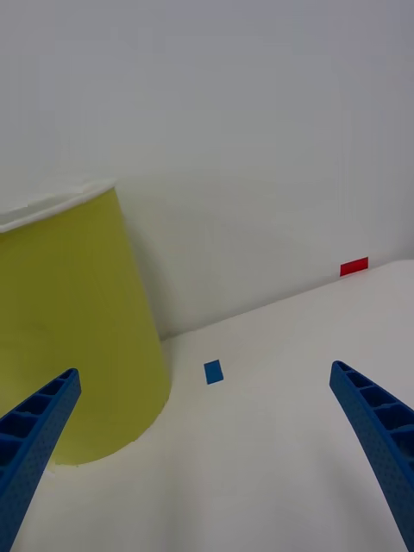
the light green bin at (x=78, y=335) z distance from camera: 269 millimeters
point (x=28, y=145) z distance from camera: 364 millimeters
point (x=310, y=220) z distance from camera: 458 millimeters
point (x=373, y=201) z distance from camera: 464 millimeters
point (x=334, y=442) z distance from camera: 271 millimeters
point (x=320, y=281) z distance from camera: 497 millimeters
